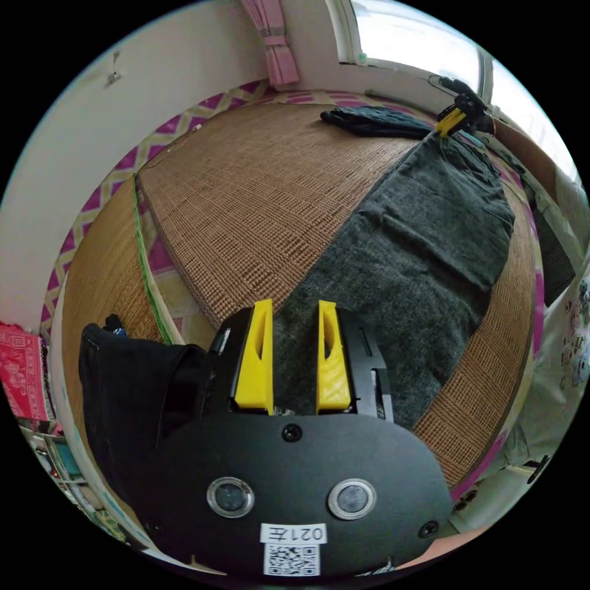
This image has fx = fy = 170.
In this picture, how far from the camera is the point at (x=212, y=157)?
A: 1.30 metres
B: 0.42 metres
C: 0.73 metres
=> B: 0.42 metres
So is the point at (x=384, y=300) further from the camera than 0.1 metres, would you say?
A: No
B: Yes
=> B: Yes
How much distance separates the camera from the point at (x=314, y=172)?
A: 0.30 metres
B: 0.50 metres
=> A: 0.30 metres
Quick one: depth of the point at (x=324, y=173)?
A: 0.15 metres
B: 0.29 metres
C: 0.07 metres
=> B: 0.29 metres
